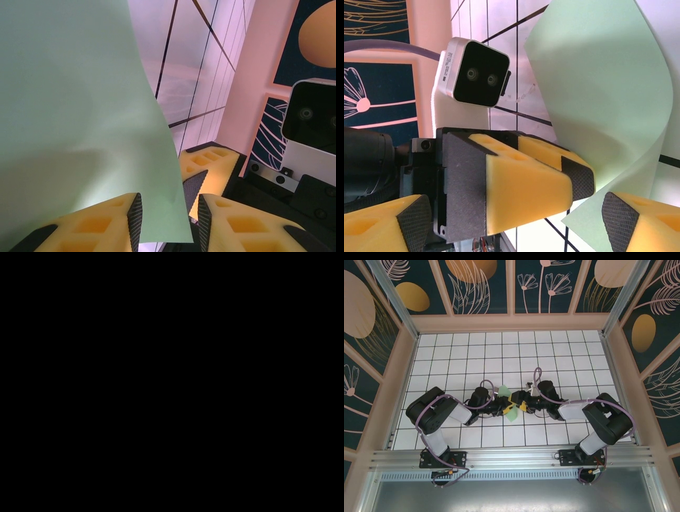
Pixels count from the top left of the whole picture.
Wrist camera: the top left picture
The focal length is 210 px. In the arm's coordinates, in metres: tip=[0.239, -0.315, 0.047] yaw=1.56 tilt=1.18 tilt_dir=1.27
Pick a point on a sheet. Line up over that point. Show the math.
Sheet: pixel (68, 105)
Going straight down, the gripper lands at: (104, 176)
Error right in the image ≈ -0.002 m
Error up in the image ≈ 0.045 m
Image right, in the arm's axes = (cos(yaw), sin(yaw)) = (cos(1.56), sin(1.56)) = (0.011, 1.000)
Image up, in the arm's axes = (-sin(yaw), cos(yaw)) = (-1.000, 0.011)
Move = error right × image right + error up × image up = -0.002 × (0.011, 1.000) + 0.045 × (-1.000, 0.011) = (-0.045, -0.002) m
Target = tip + move = (0.239, -0.315) + (-0.045, -0.002) = (0.194, -0.317) m
Distance to move = √((-0.045)² + (-0.002)²) = 0.045 m
Already lined up (within 0.02 m)? 0.045 ≥ 0.02, so no
